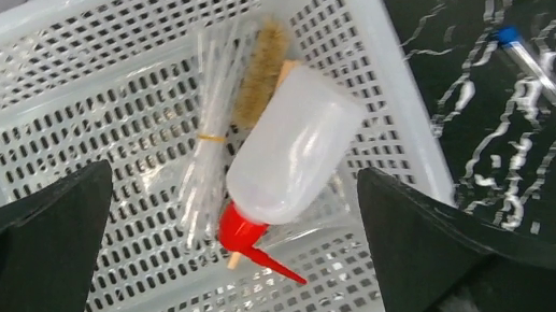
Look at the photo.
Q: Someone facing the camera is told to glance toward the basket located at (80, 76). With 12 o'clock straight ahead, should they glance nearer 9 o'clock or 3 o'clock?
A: 3 o'clock
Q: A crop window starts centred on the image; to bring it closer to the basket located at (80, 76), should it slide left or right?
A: left
